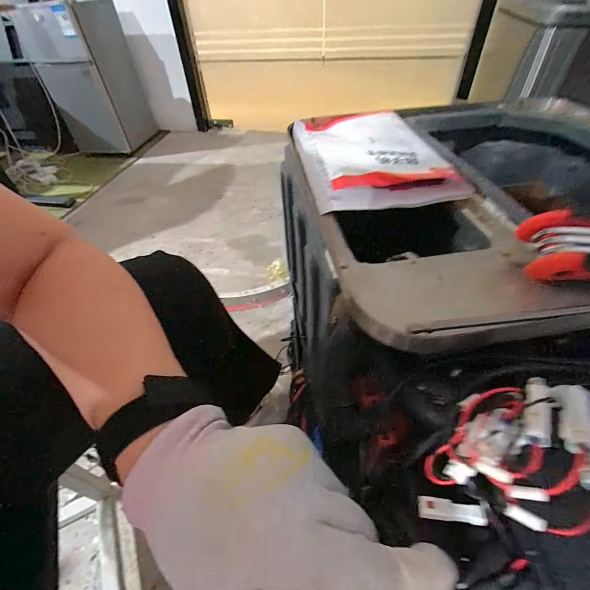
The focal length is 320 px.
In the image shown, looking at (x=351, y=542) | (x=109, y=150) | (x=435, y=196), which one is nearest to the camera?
(x=351, y=542)

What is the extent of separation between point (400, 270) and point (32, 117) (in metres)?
2.432

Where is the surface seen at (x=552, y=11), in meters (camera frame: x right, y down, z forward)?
(0.444, -0.489, 0.547)

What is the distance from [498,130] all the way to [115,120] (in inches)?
80.85

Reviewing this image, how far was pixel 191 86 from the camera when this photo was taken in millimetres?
2144

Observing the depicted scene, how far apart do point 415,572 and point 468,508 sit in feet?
0.120

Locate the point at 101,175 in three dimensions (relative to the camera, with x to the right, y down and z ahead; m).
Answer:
(-1.151, -0.711, 1.884)

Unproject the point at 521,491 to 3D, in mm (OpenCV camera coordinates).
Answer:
(78, 68, 109)

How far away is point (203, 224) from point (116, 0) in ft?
4.479

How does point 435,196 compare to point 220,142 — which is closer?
point 435,196

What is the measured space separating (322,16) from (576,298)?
78.99 inches

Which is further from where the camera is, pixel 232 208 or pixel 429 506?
pixel 232 208

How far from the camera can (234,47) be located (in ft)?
5.527

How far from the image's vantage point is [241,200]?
150.9 cm

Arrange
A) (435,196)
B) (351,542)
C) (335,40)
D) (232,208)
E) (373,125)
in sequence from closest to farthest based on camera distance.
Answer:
(351,542), (435,196), (373,125), (232,208), (335,40)

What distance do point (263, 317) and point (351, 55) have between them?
1.640 m

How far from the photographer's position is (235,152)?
1.865 meters

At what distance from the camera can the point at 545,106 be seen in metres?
0.415

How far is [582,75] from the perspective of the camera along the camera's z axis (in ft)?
2.274

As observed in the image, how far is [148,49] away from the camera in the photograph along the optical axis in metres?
1.846

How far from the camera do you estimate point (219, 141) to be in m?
2.063

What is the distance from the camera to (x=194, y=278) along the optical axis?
14.29 inches

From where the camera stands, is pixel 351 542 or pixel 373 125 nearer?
pixel 351 542
